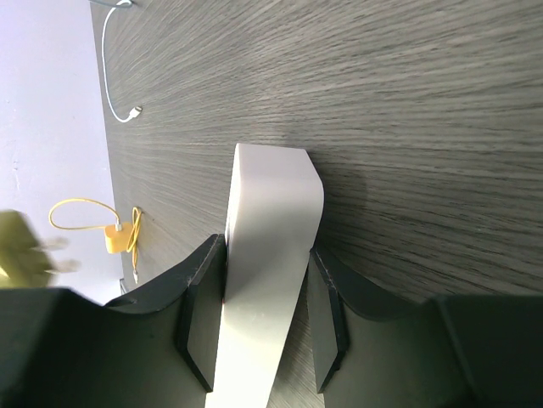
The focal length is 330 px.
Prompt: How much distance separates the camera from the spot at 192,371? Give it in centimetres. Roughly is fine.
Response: 8 centimetres

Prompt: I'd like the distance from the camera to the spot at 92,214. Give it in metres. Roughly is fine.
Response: 0.75 metres

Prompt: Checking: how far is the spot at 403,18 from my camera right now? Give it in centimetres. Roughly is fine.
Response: 10 centimetres

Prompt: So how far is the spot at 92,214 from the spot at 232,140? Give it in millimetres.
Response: 665 millimetres

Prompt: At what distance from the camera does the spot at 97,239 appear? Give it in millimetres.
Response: 770 millimetres

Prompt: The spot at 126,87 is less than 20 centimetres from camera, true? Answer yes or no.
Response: no

